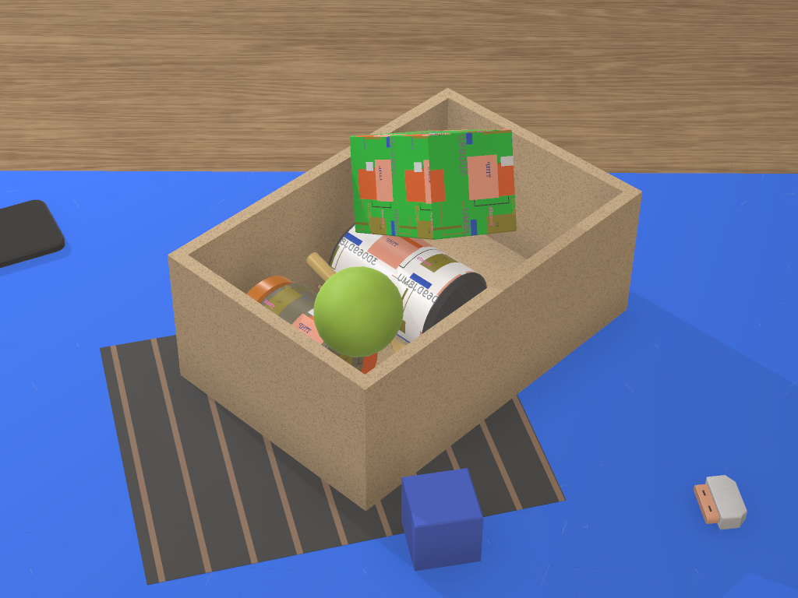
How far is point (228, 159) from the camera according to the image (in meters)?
2.51

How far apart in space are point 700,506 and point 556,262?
0.20m

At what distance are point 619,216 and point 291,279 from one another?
0.26m

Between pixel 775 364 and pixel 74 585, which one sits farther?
pixel 775 364

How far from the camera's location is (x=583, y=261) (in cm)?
124.1

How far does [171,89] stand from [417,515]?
5.430 feet

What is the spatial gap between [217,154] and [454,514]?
4.875 ft

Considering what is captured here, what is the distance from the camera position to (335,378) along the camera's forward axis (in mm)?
1114

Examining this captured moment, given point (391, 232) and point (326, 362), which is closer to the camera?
point (326, 362)

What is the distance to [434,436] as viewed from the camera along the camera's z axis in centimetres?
119.7

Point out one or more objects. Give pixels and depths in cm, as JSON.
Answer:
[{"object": "plug", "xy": [721, 502], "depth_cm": 116.6}]

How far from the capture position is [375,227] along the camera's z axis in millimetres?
1261

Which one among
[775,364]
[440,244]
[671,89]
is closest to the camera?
[775,364]

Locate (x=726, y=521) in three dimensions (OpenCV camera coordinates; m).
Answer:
(0.229, 0.155, 1.158)

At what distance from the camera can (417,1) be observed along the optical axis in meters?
2.86

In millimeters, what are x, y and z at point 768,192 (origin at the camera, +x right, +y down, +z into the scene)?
(325, -93, 1457)

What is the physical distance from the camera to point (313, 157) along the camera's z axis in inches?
98.94

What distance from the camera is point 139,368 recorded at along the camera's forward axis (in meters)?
1.28
